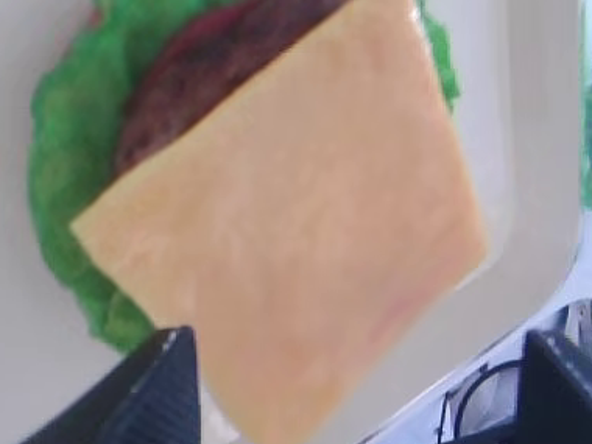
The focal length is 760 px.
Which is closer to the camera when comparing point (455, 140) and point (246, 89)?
point (246, 89)

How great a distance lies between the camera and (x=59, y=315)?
7.96 inches

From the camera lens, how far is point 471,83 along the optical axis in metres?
0.255

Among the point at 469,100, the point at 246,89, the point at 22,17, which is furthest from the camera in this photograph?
the point at 469,100

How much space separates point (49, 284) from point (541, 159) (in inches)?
6.84

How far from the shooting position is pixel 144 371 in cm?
10.2

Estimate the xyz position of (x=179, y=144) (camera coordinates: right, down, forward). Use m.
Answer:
(-0.022, -0.015, 0.145)

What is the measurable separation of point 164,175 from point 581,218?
18.8 centimetres

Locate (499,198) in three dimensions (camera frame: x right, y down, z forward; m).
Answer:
(0.077, -0.009, 0.284)

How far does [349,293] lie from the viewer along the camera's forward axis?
0.182 meters

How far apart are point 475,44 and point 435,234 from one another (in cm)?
8.8

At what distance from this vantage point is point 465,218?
19.5 centimetres

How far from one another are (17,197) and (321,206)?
72 mm

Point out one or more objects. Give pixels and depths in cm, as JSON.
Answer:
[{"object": "cheese", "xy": [299, 211], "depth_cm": 16.6}]

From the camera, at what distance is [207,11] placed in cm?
16.3

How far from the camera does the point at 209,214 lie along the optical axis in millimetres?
154

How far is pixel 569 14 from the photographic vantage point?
0.239 meters

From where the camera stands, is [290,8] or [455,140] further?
[455,140]
